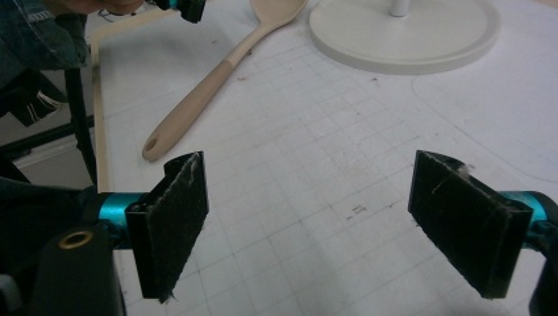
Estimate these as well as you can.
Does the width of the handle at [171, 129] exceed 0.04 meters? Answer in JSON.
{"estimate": false}
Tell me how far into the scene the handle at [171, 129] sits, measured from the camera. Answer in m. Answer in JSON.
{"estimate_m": 0.248}
